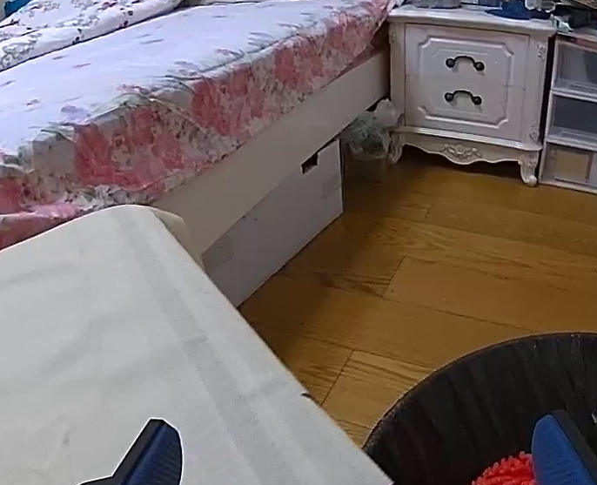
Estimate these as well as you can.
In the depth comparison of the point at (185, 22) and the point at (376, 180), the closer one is the point at (185, 22).
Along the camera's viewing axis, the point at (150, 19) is 167 cm out.
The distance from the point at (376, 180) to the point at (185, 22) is 80 cm.
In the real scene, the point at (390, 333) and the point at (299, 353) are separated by 21 cm, point to point.
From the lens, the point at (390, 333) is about 116 cm away.
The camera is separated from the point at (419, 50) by 164 cm.
